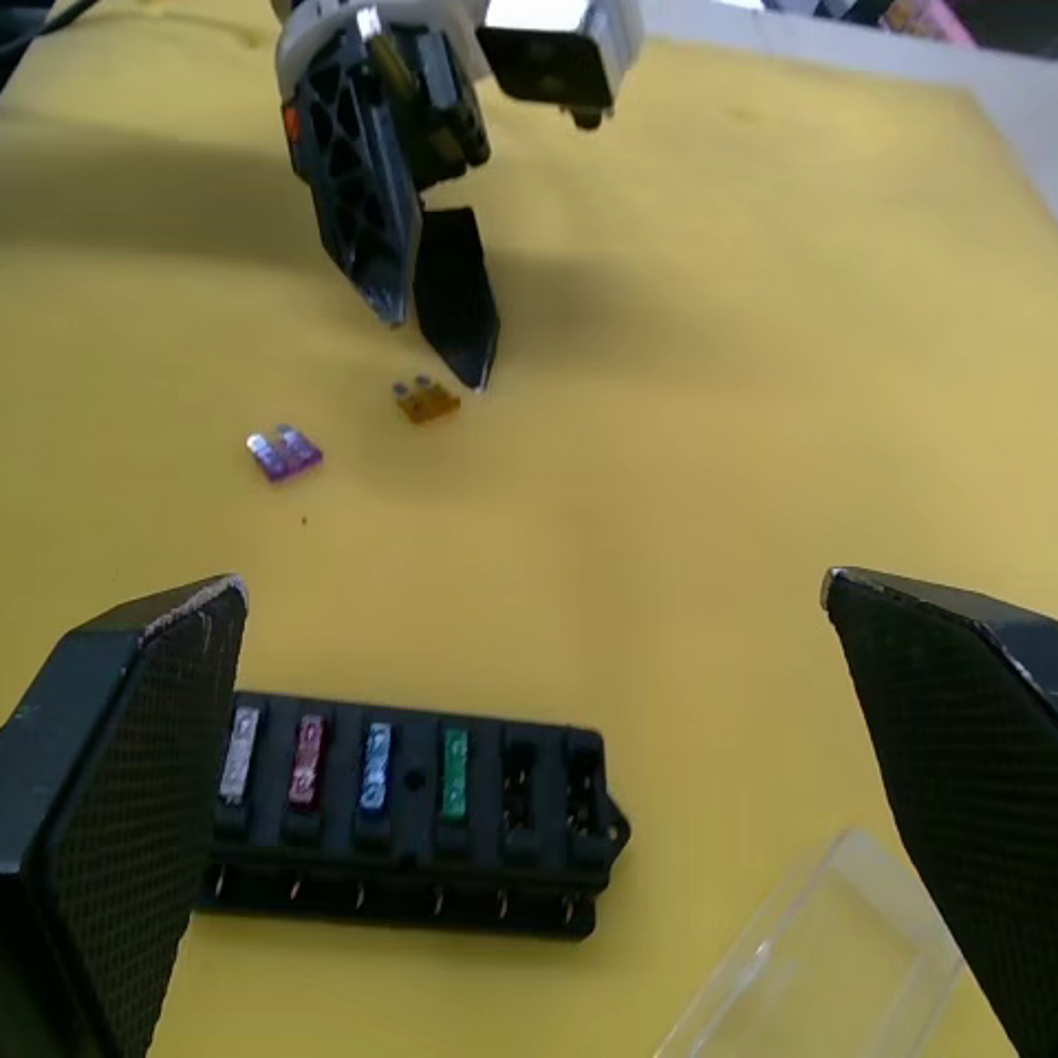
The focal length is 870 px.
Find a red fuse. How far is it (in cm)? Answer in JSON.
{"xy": [311, 728], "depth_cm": 19.4}
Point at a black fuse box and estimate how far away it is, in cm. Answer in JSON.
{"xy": [492, 827], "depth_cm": 19.0}
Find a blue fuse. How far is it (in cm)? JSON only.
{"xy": [380, 732], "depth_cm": 19.8}
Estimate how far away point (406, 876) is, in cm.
18.5
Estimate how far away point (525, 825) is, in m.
0.191
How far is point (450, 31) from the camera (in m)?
0.265
